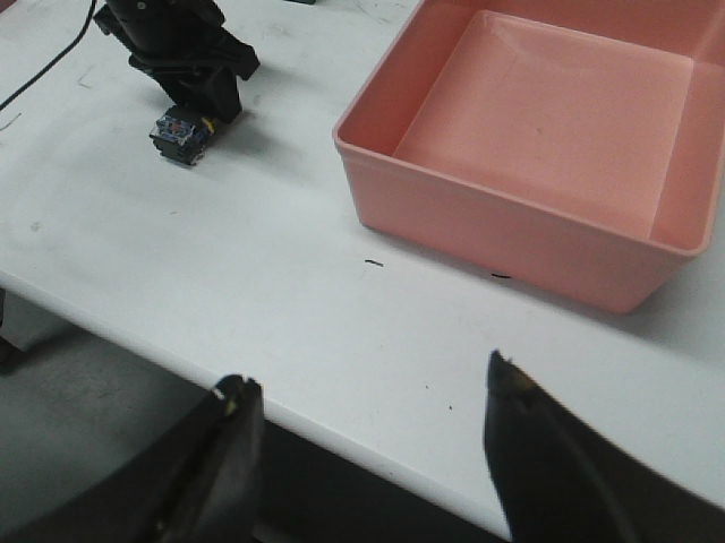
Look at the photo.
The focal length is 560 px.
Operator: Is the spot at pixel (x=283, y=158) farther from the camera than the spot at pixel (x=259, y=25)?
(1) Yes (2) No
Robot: 2
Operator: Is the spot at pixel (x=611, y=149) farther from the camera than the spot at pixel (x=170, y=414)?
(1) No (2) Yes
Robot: 1
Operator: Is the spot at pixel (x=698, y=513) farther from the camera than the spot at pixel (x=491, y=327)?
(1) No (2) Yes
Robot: 1
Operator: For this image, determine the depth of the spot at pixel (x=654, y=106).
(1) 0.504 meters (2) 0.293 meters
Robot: 1
